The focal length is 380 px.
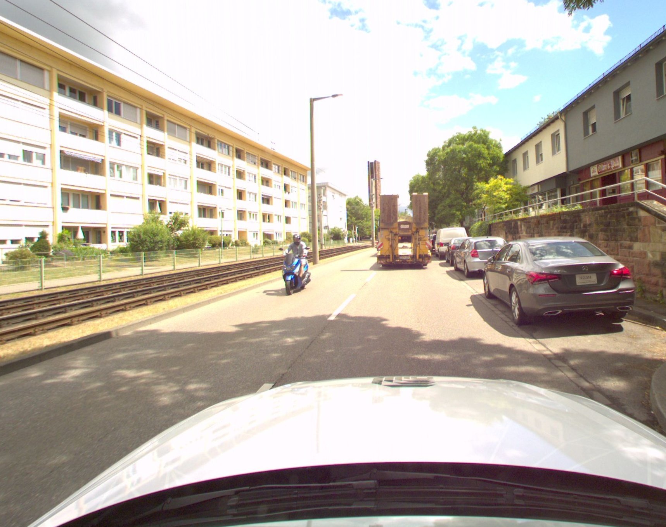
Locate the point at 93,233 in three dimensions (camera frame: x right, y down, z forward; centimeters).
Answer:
(-1828, -242, 3316)

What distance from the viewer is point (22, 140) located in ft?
89.9

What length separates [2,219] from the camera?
1044 inches

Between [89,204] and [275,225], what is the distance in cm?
2891

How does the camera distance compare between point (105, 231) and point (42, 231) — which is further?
point (105, 231)

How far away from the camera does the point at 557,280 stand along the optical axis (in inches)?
206

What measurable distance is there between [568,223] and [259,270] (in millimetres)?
15833

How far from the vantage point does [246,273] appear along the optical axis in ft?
67.8

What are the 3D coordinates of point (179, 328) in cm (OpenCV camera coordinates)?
(-253, 106, 710)

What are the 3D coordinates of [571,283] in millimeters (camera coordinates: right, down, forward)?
(3320, 296, 4784)

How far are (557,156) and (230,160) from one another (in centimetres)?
3970

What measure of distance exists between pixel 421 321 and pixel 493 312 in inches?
63.5

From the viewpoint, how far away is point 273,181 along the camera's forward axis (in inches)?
2318

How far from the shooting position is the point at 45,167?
28.8m

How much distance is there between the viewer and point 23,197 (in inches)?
1090

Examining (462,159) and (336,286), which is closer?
(336,286)

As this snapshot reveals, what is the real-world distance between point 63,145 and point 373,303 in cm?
2997

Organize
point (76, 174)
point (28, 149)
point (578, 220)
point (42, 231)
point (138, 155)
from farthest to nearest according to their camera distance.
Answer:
point (138, 155) → point (76, 174) → point (28, 149) → point (42, 231) → point (578, 220)

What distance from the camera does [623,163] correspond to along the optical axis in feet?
43.9

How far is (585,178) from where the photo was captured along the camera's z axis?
16595mm

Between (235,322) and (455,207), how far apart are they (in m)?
22.0

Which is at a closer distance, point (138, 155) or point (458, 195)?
point (458, 195)

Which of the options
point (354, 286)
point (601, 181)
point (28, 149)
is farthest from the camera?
point (28, 149)
